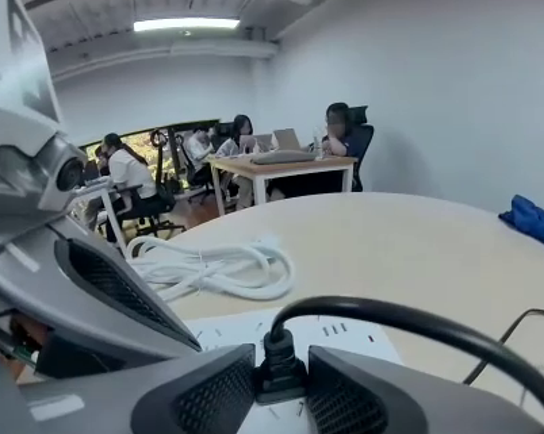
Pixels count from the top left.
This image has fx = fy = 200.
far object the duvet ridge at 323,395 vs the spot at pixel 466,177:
Duvet ridge not visible.
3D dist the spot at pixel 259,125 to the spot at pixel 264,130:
22.0 centimetres.
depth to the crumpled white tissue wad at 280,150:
Crumpled white tissue wad not visible.
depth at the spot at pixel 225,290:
18.8 centimetres.
